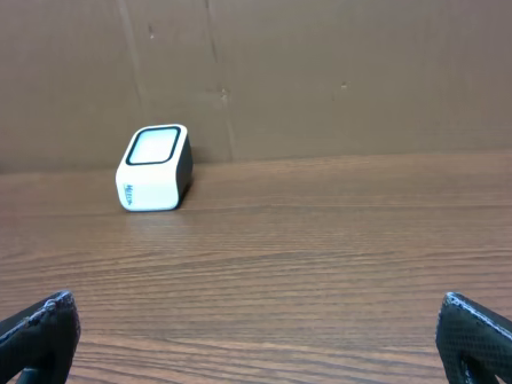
Is the scanner on the left or right of the gripper as seen in the photo?
left
What advance is still needed to bring the fingertips level with the scanner? Use centimeters.
~39.7 cm
